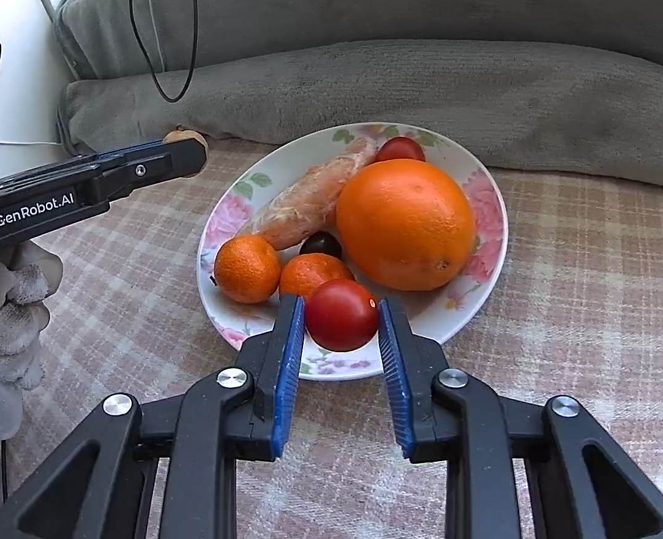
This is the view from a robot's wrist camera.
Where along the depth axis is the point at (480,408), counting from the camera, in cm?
7.0 centimeters
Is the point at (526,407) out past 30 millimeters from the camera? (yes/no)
Yes
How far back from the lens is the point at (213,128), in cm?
32.8 centimeters
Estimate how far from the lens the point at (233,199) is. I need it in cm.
24.5 centimeters
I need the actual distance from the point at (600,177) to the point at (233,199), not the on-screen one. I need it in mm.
261 millimeters
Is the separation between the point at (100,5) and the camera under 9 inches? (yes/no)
No
